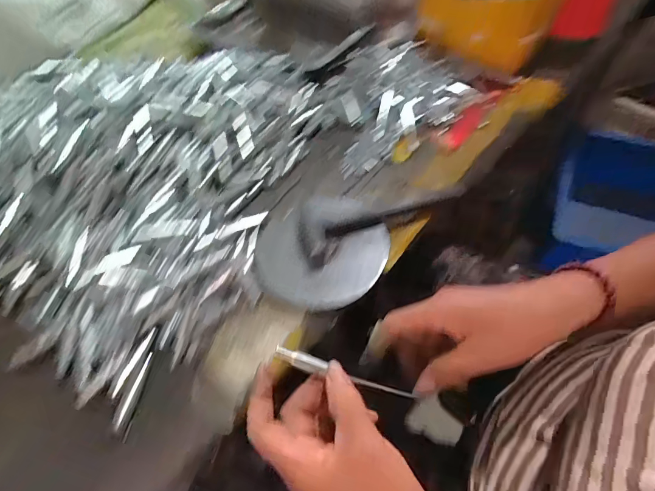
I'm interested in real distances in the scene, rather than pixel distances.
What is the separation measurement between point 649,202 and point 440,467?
971 mm

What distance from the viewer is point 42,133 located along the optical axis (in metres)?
0.402

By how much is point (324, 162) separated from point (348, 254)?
15.0cm

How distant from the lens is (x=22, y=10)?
0.637 metres

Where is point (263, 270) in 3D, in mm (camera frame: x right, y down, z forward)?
(-61, 24, 381)

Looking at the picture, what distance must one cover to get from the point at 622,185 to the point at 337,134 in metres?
0.898

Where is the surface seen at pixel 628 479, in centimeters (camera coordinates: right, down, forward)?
(17.4, 13.5, 23.0)

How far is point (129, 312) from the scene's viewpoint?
33.1 cm

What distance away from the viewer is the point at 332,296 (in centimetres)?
36.1

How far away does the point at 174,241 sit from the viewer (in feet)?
1.207

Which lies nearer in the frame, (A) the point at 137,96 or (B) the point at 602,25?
(A) the point at 137,96

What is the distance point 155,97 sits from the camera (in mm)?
443

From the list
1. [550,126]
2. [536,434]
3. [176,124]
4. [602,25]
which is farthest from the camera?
[550,126]

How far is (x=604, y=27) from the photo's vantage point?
2.235 ft

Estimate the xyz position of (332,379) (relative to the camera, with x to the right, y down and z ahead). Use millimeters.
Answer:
(4, 98, 293)

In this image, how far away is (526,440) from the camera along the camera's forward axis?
353 millimetres

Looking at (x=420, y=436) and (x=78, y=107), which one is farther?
(x=420, y=436)

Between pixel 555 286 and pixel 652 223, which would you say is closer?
pixel 555 286

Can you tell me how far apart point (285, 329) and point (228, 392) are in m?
0.068

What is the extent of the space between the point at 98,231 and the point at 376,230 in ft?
0.885

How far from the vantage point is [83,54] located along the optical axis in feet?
2.070

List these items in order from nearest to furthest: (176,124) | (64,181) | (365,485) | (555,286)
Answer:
(365,485)
(555,286)
(64,181)
(176,124)

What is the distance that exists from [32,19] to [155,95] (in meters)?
0.398
